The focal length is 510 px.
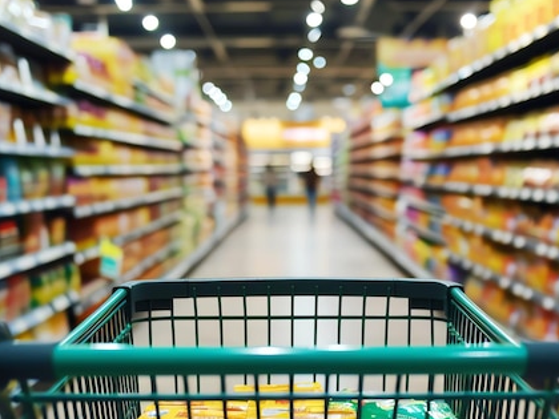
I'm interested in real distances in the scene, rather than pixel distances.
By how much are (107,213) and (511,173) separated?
323 centimetres

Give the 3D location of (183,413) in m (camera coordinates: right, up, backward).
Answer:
(-0.18, -0.39, -0.96)

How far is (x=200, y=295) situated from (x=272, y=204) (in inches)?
586

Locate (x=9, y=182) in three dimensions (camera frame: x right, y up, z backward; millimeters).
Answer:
(-1424, 139, -2714)

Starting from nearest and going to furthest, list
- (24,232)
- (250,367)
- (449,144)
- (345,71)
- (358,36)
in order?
(250,367)
(24,232)
(449,144)
(358,36)
(345,71)

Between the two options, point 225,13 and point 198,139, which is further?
point 225,13

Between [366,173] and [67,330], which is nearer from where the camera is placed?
[67,330]

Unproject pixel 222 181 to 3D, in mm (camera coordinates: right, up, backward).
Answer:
(-1314, 644, -11875)

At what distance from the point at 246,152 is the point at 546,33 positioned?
1604 centimetres

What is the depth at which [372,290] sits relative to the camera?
115 centimetres

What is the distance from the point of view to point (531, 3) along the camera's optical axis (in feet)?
10.7

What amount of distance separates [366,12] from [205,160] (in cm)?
403

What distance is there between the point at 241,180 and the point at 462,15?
27.1 ft

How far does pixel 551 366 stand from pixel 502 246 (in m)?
3.63

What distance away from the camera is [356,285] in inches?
45.6

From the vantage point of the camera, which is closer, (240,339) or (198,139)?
(240,339)

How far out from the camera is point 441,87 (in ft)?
16.5

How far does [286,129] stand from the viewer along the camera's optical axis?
22283mm

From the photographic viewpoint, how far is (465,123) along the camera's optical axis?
485cm

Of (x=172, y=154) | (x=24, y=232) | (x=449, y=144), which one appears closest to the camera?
(x=24, y=232)

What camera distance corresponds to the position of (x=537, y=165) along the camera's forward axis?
3301 mm

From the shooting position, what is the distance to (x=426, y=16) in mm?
10214

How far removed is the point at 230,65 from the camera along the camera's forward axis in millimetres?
14773
